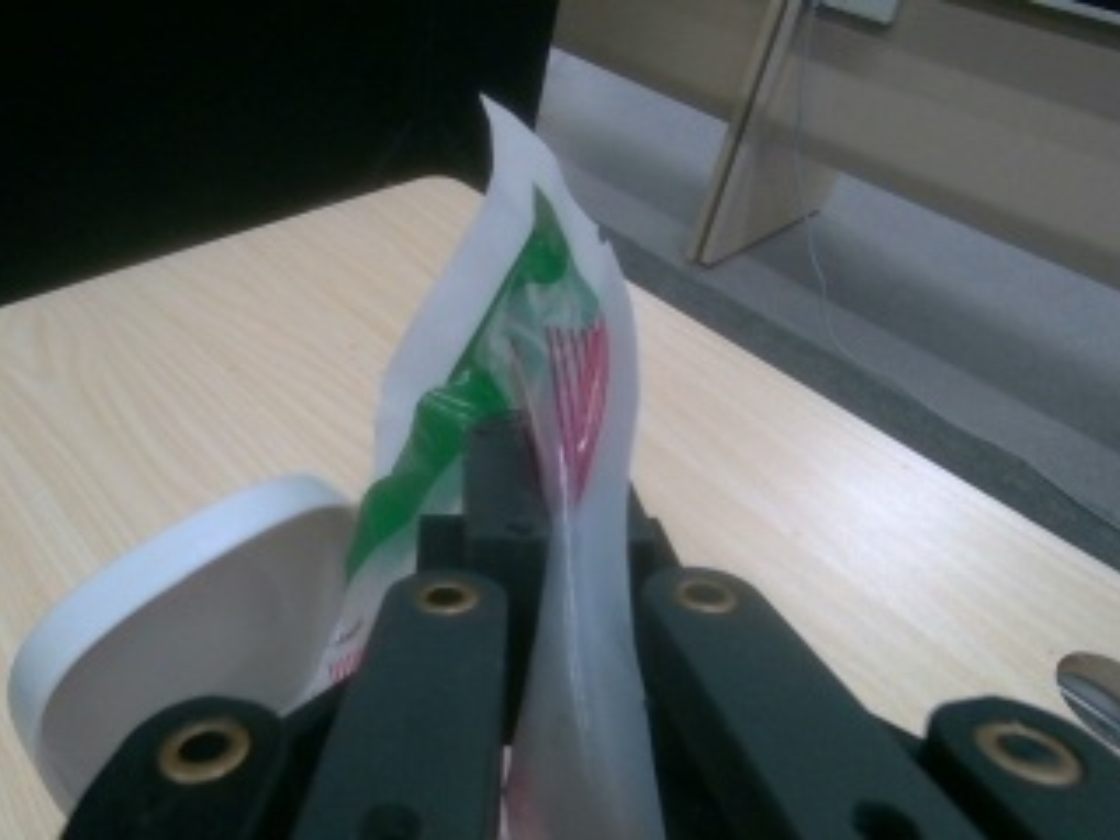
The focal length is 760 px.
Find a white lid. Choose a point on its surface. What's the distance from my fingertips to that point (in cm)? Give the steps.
Where the fingertips would meet: pixel (517, 464), depth ≈ 11.2 cm
White lid: pixel (204, 617), depth ≈ 13.8 cm
Forward = object depth - fingertip depth = 13.8 - 11.2 = 2.6 cm
Right of the fingertips ≈ -5.5 cm
Down from the fingertips ≈ 2.9 cm
Straight-line distance = √(forward² + right² + down²) = √(2.6² + (-5.5)² + 2.9²) = 6.7 cm
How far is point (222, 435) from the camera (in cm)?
39.7
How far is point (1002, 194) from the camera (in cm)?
134.0
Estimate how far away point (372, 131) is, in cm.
105.8
